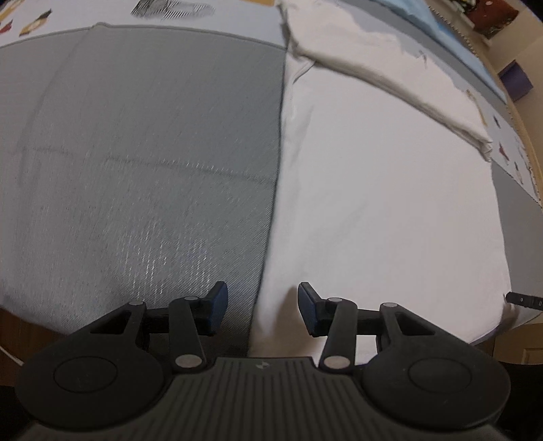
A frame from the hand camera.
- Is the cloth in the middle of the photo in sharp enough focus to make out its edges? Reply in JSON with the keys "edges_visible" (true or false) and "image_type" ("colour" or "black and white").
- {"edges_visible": true, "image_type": "colour"}
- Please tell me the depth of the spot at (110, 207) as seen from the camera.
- 15.9 centimeters.
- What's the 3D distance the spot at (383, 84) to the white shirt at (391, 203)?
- 18.7 centimeters.
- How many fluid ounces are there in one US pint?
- There are 16 US fluid ounces in one US pint.
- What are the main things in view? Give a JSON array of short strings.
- ["white cloth", "grey padded surface with dotted lines", "black gripper"]
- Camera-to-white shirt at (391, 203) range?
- 23.2 centimeters.
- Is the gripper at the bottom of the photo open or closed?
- Open, with its fingers apart
